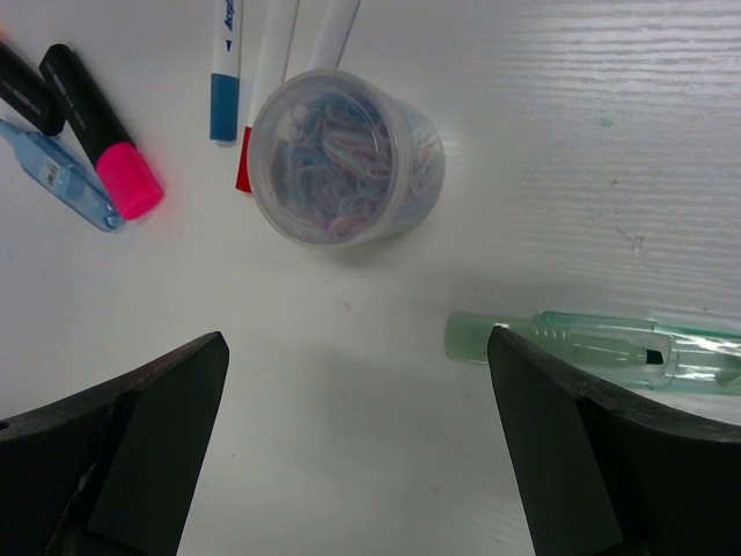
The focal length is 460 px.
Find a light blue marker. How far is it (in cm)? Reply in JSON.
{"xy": [48, 161], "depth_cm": 26.2}
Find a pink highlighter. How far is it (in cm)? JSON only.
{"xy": [130, 182], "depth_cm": 23.8}
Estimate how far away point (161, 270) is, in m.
0.258
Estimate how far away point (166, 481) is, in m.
0.106
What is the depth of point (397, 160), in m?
0.142
